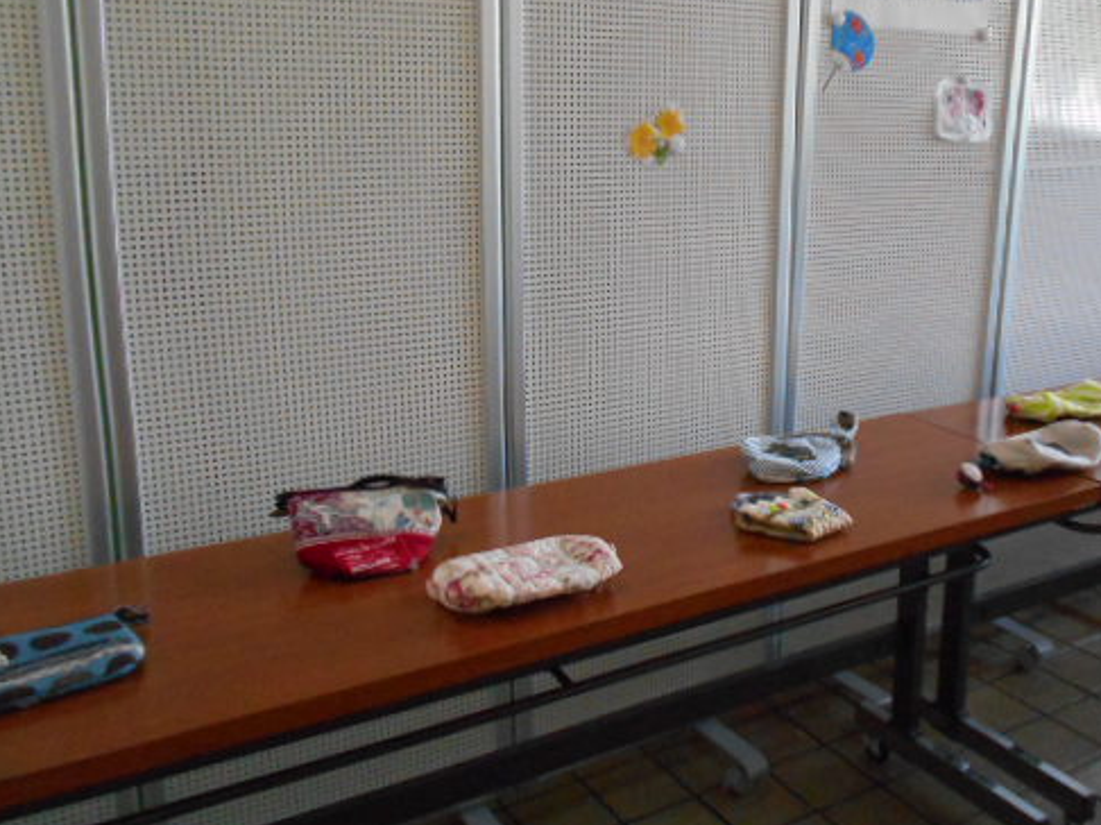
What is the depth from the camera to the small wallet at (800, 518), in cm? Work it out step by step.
Edges: (731, 515), (850, 515)
Actual size parallel to the image plane ≈ 17.4 cm
Size in the image = 850 - 731 = 119 px
Focal length ≈ 1090 px
Depth = focal length × actual size / size in the image = 1090 × 17.4 / 119 = 159.4 cm
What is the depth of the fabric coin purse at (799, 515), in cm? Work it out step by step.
Edges: (730, 509), (853, 519)
Actual size parallel to the image plane ≈ 17.9 cm
Size in the image = √((853 - 730)² + (519 - 509)²) = 123 px
Depth = focal length × actual size / size in the image = 1090 × 17.9 / 123 = 158.6 cm
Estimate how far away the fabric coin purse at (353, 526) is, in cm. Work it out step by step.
Edges: (271, 514), (449, 490)
Actual size parallel to the image plane ≈ 23.4 cm
Size in the image = √((449 - 271)² + (514 - 490)²) = 180 px
Depth = focal length × actual size / size in the image = 1090 × 23.4 / 180 = 141.7 cm
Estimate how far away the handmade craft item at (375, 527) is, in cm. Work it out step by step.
Edges: (271, 513), (449, 489)
Actual size parallel to the image plane ≈ 23.4 cm
Size in the image = √((449 - 271)² + (513 - 489)²) = 180 px
Depth = focal length × actual size / size in the image = 1090 × 23.4 / 180 = 141.7 cm
